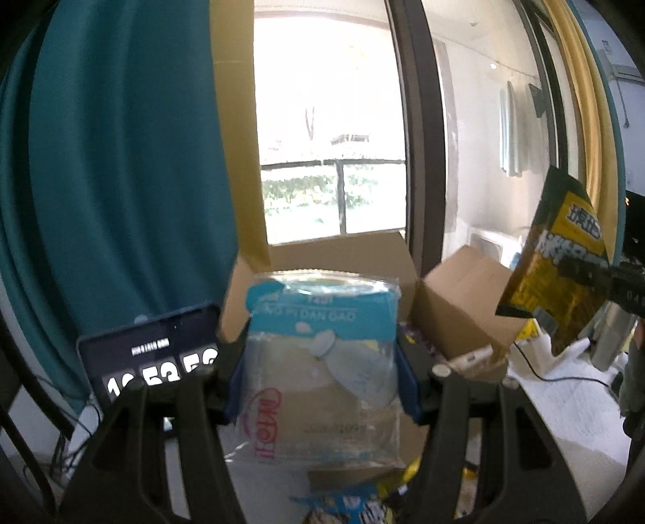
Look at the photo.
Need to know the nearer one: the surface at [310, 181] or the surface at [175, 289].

The surface at [175, 289].

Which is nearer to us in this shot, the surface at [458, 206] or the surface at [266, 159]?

The surface at [266, 159].

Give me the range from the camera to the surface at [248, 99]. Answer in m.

0.24 meters.

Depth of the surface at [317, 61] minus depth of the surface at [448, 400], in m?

1.42 meters.

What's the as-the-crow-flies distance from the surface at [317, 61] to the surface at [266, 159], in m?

0.92 meters.

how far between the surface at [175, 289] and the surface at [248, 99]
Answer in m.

0.27 meters.

